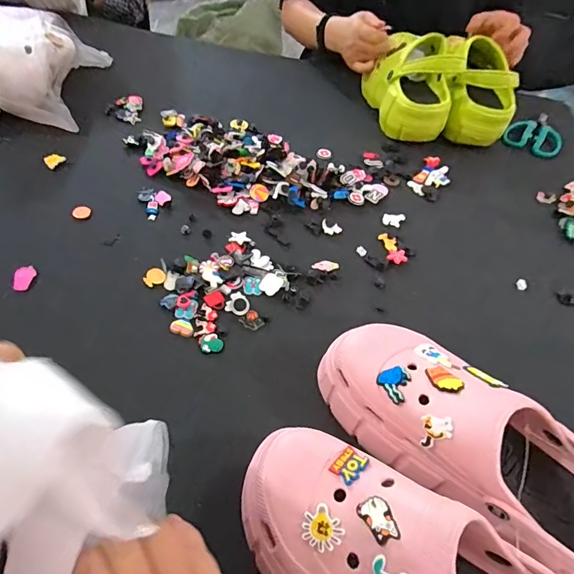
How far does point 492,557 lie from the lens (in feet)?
0.921

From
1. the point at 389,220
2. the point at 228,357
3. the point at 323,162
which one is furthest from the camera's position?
the point at 323,162

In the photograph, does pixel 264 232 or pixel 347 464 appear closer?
pixel 347 464

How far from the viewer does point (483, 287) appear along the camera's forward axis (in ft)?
1.764

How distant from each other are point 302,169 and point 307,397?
1.155ft

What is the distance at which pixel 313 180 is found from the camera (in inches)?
24.17

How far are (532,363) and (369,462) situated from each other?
0.977ft

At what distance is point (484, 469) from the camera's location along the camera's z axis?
11.47 inches

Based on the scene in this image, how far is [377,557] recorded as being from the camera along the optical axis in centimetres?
24.7

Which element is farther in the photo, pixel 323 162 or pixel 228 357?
pixel 323 162

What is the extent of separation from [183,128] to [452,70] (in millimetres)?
437

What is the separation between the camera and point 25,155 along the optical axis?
580 mm

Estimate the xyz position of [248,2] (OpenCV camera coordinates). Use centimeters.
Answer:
(-13.8, -94.1, 142.2)

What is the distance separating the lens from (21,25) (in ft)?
2.004

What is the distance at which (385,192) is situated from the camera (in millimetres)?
639

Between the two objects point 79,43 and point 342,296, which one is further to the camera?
point 79,43

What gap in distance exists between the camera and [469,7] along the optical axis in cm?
94.3

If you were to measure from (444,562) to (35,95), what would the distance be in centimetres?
76.2

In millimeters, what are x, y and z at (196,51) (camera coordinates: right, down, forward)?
(-186, -466, 832)

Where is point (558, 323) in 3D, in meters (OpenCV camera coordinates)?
(0.316, 0.046, 0.523)

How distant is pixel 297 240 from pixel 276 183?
102mm

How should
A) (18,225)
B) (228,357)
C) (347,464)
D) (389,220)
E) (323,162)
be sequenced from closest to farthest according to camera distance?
(347,464) → (228,357) → (18,225) → (389,220) → (323,162)

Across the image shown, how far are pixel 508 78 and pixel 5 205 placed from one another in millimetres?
789
